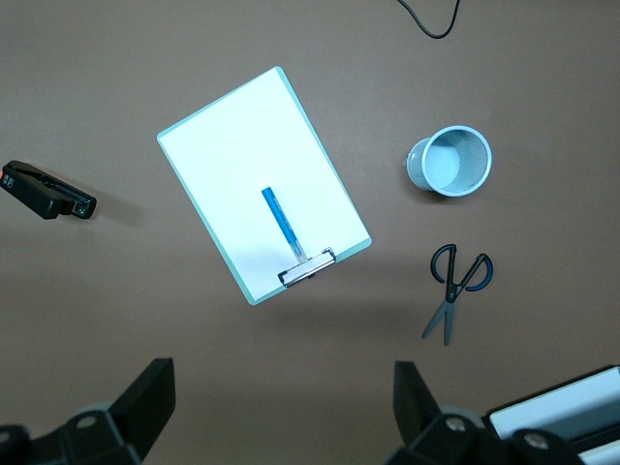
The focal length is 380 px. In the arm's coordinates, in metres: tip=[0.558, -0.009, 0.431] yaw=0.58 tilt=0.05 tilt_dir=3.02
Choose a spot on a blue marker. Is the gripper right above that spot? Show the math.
Blue marker: at (274, 205)
Where the gripper would land: (313, 249)
Offset right in the image ≈ -0.059 m
Offset up in the image ≈ 0.069 m
Image right, in the arm's axes = (cos(yaw), sin(yaw)) = (cos(0.58), sin(0.58)) = (0.836, 0.548)
Image up, in the arm's axes = (-sin(yaw), cos(yaw)) = (-0.548, 0.836)
Move = offset right × image right + offset up × image up = -0.059 × (0.836, 0.548) + 0.069 × (-0.548, 0.836) = (-0.087, 0.025) m
Goal = tip + move = (0.558, -0.009) + (-0.087, 0.025) = (0.471, 0.016) m
Length of the move = √((-0.087)² + 0.025²) = 0.091 m
Lined up (within 0.02 m)? 0.091 ≥ 0.02, so no
